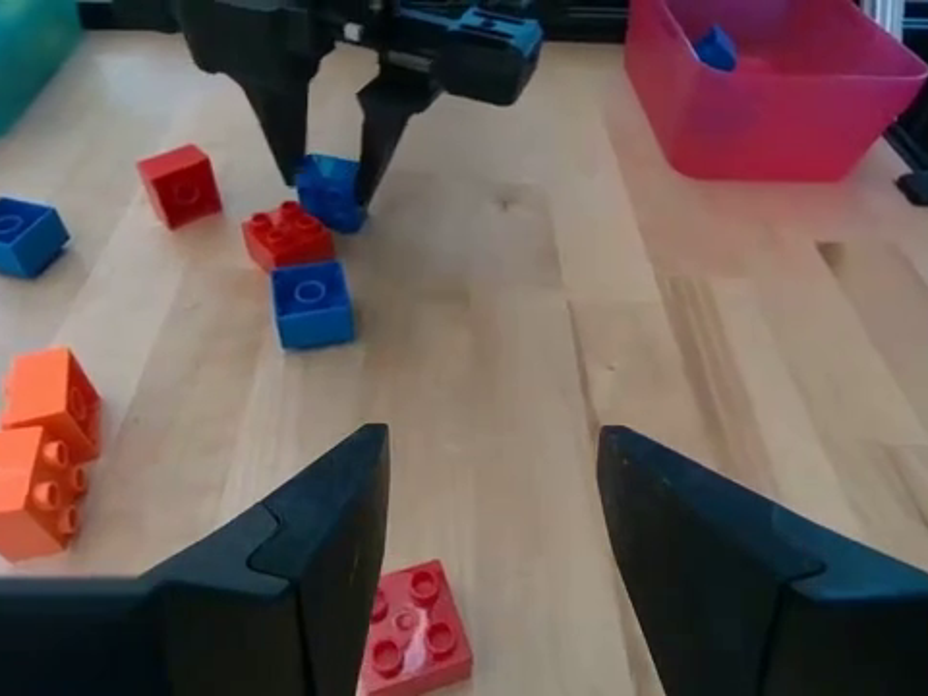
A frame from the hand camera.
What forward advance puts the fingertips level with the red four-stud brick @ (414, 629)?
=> approximately 0.047 meters
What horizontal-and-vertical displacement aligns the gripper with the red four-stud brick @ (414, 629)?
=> left 0.017 meters; down 0.082 meters
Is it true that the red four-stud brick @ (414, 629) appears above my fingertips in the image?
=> no
